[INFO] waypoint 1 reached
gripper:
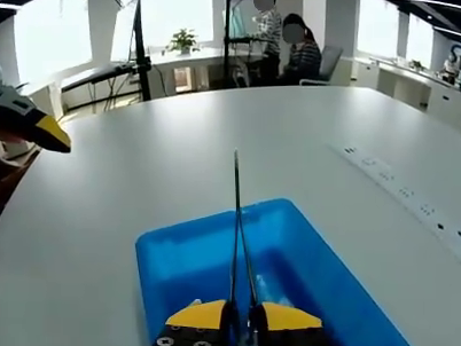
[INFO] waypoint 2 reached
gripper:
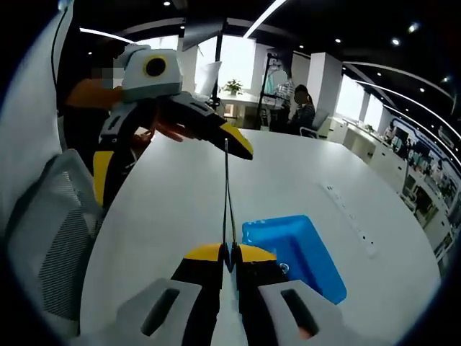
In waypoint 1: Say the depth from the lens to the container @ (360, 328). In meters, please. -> Depth: 0.107 m.
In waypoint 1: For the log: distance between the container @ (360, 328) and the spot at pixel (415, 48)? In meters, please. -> About 6.529 m.
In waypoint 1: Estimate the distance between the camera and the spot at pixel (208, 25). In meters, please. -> I'd estimate 3.587 m.
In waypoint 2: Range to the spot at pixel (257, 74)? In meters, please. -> It's roughly 3.461 m from the lens.
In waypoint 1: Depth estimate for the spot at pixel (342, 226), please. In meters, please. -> Estimated at 0.227 m.
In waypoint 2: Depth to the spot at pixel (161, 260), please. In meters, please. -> It's 0.194 m away.
